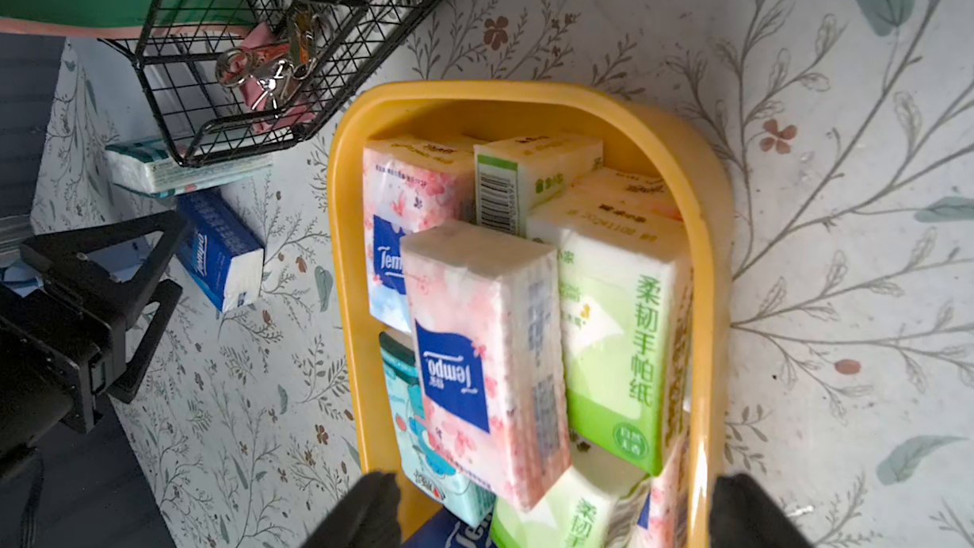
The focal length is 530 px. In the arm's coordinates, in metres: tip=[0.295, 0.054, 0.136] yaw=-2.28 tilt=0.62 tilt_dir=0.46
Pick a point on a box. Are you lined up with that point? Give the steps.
Box: pixel (222, 254)
Where the gripper would land if lowered straight down: (691, 344)
Offset right in the picture ≈ -0.349 m
Offset up in the picture ≈ -0.056 m (measured in the arm's xy plane; from this camera angle, the point appears above the landing spot)
Picture right, in the arm's axes = (cos(yaw), sin(yaw)) = (cos(-2.28), sin(-2.28)) = (-0.651, -0.759)
Picture up, in the arm's axes = (-sin(yaw), cos(yaw)) = (0.759, -0.651)
Move = offset right × picture right + offset up × picture up = -0.349 × (-0.651, -0.759) + (-0.056) × (0.759, -0.651) = (0.185, 0.301) m
Goal = tip + move = (0.295, 0.054) + (0.185, 0.301) = (0.480, 0.355) m
Distance to move = √(0.185² + 0.301²) = 0.353 m
Lined up (within 0.02 m)? 0.353 ≥ 0.02, so no
